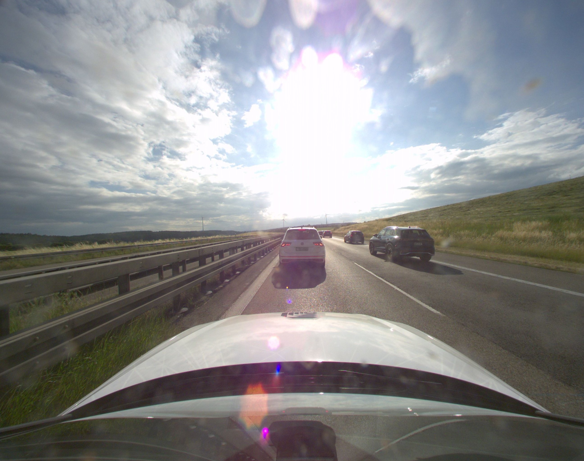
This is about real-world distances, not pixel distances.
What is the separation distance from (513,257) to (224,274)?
46.7ft

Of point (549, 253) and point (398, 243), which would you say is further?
point (549, 253)

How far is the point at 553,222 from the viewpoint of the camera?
21.5 meters

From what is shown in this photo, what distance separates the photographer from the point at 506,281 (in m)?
6.15

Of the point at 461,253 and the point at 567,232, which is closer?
the point at 461,253

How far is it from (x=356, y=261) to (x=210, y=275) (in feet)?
22.9

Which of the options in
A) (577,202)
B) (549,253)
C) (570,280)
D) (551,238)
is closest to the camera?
(570,280)

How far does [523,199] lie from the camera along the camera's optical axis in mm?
45498

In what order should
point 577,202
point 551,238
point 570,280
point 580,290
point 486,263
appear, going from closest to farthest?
point 580,290, point 570,280, point 486,263, point 551,238, point 577,202

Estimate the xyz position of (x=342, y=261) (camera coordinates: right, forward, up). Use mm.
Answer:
(2143, 10175, -1498)

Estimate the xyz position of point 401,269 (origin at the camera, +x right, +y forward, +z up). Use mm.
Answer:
(3909, 8137, -1476)

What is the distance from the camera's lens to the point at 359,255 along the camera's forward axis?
12688 mm

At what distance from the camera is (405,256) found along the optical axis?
32.8ft

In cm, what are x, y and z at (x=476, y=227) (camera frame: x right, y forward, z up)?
(2223, 2693, 18)

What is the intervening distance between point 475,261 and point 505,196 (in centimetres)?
7218

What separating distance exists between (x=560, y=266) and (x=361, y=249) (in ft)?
31.2

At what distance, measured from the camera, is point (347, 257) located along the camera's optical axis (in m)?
11.7

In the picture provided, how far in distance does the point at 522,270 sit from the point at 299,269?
7.96 metres

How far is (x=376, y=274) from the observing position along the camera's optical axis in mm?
7238

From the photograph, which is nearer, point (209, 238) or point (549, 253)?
point (549, 253)

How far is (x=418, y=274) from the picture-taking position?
725 cm

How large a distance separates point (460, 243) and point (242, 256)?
17366mm

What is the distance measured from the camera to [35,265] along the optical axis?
13.1 m
